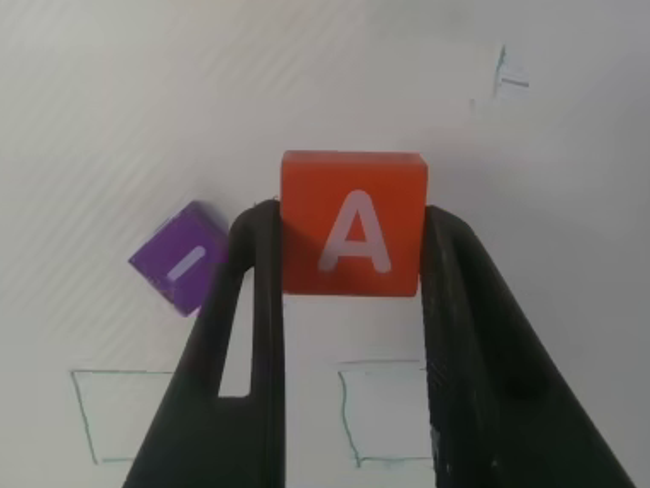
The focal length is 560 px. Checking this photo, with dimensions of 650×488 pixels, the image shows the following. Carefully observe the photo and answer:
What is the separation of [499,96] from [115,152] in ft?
0.457

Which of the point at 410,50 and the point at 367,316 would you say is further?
the point at 367,316

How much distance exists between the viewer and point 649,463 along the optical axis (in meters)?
0.239

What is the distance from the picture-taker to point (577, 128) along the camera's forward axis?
20.0 centimetres

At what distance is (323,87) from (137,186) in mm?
77

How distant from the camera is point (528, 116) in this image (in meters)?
0.199

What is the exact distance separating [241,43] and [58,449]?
0.186 metres

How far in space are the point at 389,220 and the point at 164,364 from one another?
0.143 meters

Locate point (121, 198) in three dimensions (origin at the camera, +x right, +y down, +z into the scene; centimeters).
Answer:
(-7.6, -1.7, 20.5)

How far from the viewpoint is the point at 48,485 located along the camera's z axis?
0.788 feet

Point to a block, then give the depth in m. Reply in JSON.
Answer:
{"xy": [352, 227], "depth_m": 0.118}

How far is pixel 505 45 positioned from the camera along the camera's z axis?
19.2cm

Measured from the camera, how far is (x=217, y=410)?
0.254ft

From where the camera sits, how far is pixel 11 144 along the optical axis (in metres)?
0.199

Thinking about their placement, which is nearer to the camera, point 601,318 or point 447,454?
point 447,454

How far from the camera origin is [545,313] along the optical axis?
0.220m

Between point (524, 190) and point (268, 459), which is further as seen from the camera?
point (524, 190)

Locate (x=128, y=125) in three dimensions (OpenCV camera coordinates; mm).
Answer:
(-71, -43, 198)
